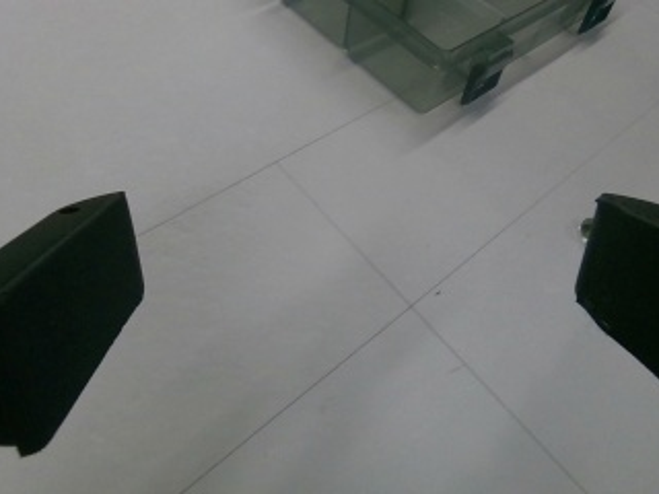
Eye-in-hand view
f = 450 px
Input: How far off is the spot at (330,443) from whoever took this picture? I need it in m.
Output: 0.154 meters
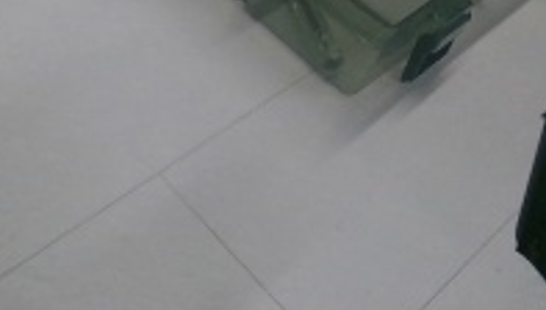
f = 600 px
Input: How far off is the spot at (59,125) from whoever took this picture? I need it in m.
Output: 0.211 meters
